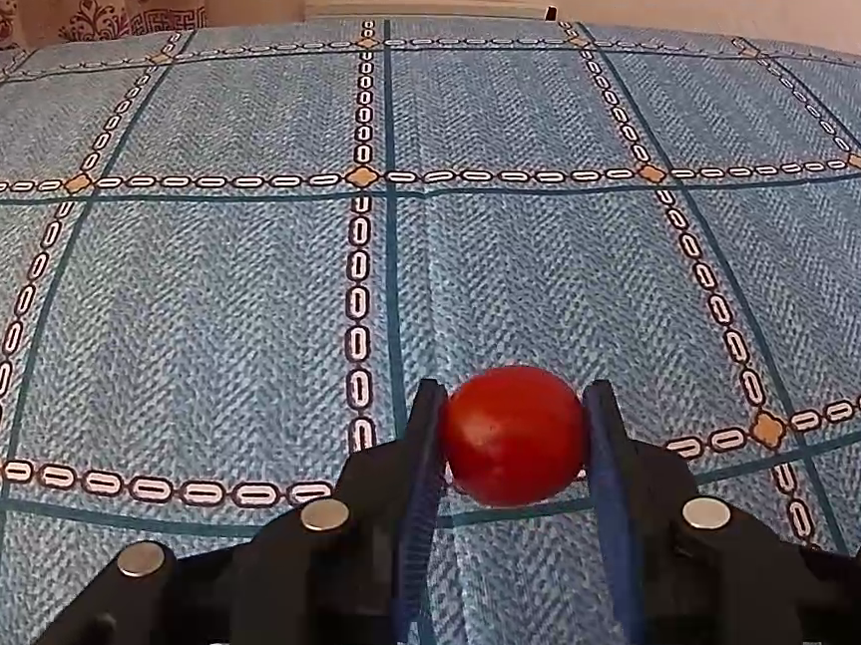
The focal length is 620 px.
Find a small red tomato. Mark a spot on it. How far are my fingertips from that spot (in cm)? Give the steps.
Where the fingertips would meet: pixel (508, 407), depth ≈ 13.1 cm
Small red tomato: pixel (515, 437), depth ≈ 10.3 cm
Ahead = object depth - fingertip depth = 10.3 - 13.1 = -2.8 cm
Right of the fingertips ≈ 0.1 cm
Down from the fingertips ≈ -0.2 cm
Straight-line distance = √(ahead² + right² + down²) = √((-2.8)² + 0.1² + (-0.2)²) = 2.8 cm
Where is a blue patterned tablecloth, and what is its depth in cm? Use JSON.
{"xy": [218, 292], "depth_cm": 19.2}
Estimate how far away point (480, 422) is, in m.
0.10
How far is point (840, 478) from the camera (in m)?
0.17
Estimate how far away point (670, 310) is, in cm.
21.0
